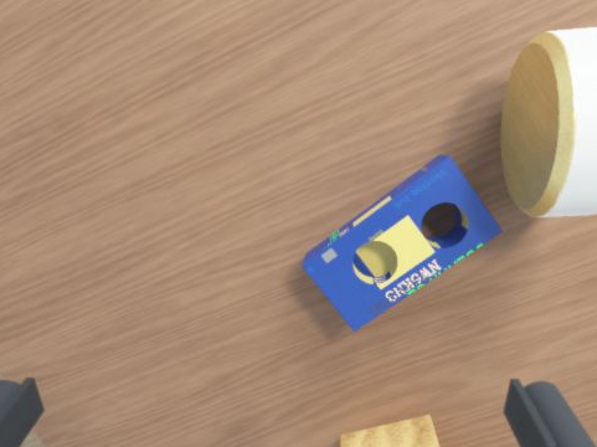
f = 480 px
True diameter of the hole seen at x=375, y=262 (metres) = 0.025 metres
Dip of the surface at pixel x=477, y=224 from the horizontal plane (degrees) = 0 deg
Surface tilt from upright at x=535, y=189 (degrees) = 0 deg
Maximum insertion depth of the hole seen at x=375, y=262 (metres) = 0.014 metres
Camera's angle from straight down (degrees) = 11 deg
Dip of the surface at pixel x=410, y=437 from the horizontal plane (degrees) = 90 deg
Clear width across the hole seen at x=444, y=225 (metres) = 0.025 metres
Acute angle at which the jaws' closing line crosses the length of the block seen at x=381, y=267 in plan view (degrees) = 38 deg
